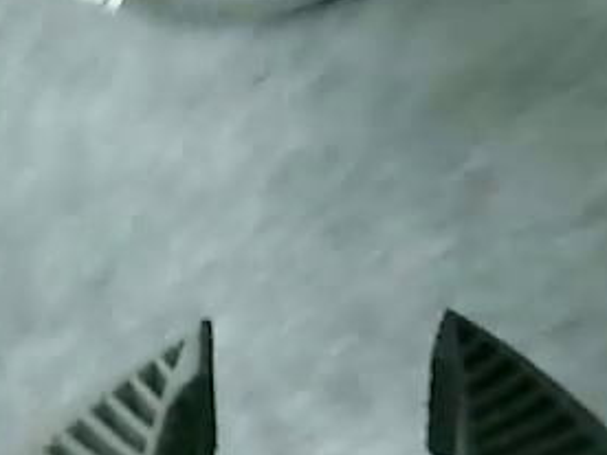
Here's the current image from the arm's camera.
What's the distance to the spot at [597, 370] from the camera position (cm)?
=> 22.3cm.
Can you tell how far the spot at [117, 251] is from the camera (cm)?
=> 22.6cm.
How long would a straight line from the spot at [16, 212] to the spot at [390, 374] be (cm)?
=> 9.2cm.
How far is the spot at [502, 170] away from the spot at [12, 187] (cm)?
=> 10.8cm.
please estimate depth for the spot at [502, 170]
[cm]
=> 21.4cm.
